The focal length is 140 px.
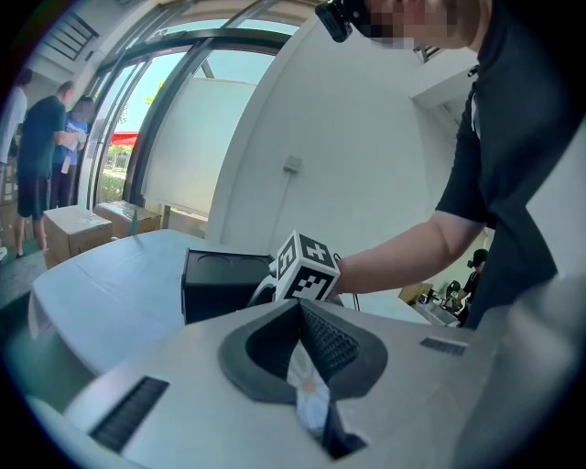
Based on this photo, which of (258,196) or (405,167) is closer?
(258,196)

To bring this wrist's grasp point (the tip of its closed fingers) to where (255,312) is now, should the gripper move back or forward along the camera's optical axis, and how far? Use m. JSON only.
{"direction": "back", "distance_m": 0.029}

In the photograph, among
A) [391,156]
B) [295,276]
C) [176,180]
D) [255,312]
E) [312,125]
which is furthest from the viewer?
[176,180]

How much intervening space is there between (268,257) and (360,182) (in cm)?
74.8

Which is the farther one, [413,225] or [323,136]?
[413,225]

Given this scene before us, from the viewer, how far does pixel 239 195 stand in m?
0.730

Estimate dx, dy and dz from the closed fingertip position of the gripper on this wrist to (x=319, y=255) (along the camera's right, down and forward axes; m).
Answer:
(0.025, -0.024, 0.072)

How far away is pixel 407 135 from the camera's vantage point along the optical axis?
78.6 centimetres

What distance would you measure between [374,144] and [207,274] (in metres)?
1.127

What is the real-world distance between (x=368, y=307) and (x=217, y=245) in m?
0.696

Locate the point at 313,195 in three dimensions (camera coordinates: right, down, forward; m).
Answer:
(0.111, -0.220, 0.790)

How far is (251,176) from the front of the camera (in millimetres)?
720

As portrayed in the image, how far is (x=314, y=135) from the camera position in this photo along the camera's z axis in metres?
0.718

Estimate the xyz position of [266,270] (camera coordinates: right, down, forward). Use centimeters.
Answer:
(-7.5, 10.1, 36.1)

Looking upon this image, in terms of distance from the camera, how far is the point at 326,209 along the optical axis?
2.679 feet

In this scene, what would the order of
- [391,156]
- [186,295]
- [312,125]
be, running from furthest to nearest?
1. [391,156]
2. [312,125]
3. [186,295]

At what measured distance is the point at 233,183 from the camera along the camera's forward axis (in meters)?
0.700

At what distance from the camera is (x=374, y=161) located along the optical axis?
79.7cm

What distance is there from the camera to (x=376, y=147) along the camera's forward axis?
30.62 inches

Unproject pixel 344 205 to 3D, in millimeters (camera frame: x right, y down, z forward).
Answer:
(313, -172, 828)

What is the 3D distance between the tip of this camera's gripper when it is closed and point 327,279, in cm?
7.0

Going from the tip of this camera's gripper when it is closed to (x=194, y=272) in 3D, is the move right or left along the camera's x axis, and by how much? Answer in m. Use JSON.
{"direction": "left", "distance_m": 0.213}

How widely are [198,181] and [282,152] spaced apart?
2.495ft

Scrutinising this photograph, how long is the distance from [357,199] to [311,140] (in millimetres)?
459

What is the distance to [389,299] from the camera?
1.872ft

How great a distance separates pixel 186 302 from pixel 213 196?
25.05 inches

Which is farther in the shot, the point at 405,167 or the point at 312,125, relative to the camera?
the point at 405,167
